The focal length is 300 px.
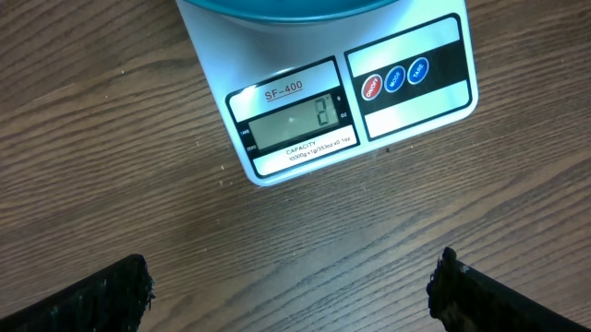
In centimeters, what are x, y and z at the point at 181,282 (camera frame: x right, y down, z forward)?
(-8.5, 8.5, 21.9)

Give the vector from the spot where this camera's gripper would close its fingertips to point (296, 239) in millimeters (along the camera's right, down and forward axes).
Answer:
(1, 18, 119)

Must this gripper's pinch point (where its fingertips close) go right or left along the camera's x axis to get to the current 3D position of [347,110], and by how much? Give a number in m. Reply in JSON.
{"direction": "right", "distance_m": 0.032}

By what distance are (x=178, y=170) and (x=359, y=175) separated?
124 mm

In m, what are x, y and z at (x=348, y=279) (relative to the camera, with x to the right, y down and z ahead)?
(0.038, 0.084, 0.221)

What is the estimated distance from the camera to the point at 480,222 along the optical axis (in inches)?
8.47

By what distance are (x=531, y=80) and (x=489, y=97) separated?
29mm

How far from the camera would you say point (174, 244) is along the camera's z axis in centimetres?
21.3

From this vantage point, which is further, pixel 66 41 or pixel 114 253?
pixel 114 253

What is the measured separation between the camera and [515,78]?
19.7 centimetres

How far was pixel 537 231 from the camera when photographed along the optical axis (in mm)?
217

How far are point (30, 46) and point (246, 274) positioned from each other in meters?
0.204

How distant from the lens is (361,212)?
0.212 meters

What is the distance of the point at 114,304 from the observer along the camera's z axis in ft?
0.261

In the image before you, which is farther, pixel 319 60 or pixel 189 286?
pixel 189 286

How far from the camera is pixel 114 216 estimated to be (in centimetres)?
20.8

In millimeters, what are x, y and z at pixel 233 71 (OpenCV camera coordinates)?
(-36, -54, 171)

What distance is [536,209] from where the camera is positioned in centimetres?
21.4

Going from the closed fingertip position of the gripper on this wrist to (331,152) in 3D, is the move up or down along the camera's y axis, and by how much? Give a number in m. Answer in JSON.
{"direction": "up", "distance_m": 0.042}

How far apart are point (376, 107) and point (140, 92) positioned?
15.0cm

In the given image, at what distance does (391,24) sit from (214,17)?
9.8cm

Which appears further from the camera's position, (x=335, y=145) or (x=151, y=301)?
(x=151, y=301)

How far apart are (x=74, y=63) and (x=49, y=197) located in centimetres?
9.4

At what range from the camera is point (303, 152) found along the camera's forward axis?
18.7 cm

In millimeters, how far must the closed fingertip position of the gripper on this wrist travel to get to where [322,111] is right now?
110
